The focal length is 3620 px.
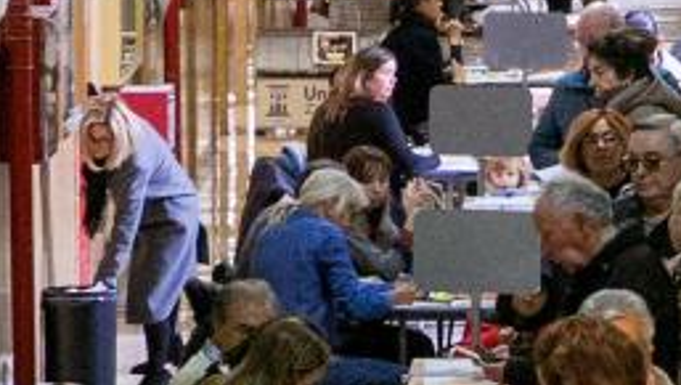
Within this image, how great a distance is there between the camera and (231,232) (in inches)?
754

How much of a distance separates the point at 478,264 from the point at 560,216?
41cm

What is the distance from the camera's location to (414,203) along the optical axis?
14625 millimetres

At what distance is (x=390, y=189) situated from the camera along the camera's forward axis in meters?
15.2

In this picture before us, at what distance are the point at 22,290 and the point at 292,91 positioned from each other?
281 inches

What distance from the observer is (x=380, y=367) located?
12388 millimetres

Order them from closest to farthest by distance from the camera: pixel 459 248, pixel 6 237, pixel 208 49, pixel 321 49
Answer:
pixel 459 248 → pixel 6 237 → pixel 321 49 → pixel 208 49

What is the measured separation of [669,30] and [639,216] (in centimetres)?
1650

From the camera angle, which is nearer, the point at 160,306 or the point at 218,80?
the point at 160,306

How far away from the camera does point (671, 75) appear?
16576 millimetres

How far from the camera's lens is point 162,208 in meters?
15.0

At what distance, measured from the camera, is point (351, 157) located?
544 inches

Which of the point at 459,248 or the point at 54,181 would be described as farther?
the point at 54,181

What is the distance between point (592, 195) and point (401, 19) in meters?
7.73

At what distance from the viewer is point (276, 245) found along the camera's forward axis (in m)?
12.2

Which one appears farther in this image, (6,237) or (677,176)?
(6,237)

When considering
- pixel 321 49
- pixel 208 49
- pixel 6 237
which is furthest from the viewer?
pixel 208 49

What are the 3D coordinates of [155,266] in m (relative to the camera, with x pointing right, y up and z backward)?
(-0.77, -0.31, -15.06)

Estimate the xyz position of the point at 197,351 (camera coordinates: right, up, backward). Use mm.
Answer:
(-433, -482, -11017)

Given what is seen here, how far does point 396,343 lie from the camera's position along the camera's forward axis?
44.0 feet

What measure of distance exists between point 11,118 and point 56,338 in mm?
1443

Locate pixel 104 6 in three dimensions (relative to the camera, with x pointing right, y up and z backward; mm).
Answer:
(-1092, 860, -16842)

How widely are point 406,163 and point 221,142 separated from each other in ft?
21.9
